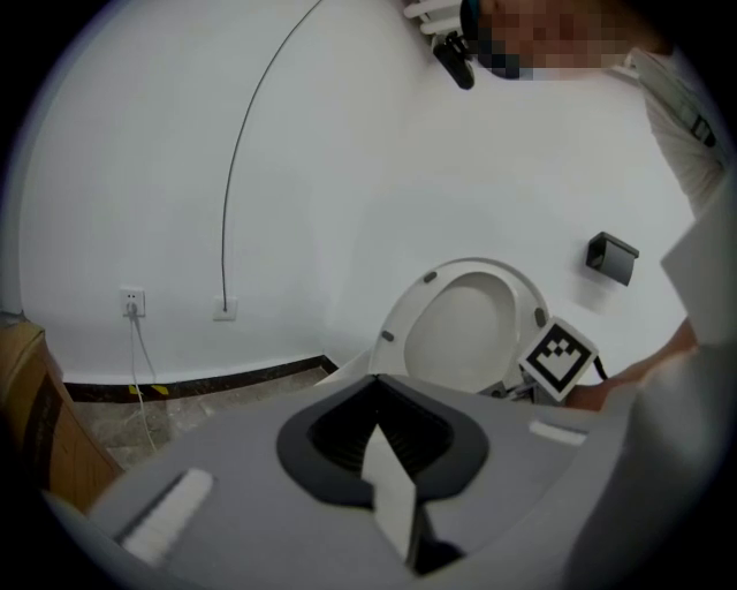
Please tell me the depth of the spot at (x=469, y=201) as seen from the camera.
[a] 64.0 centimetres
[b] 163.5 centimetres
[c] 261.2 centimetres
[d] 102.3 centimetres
[a]

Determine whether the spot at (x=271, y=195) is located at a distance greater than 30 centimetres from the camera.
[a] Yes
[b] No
[a]

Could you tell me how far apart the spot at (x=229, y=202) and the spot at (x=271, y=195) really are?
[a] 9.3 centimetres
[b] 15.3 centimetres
[b]

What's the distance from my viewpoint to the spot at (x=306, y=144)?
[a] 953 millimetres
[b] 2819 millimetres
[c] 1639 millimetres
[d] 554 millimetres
[d]

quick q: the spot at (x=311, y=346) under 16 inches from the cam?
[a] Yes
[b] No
[b]

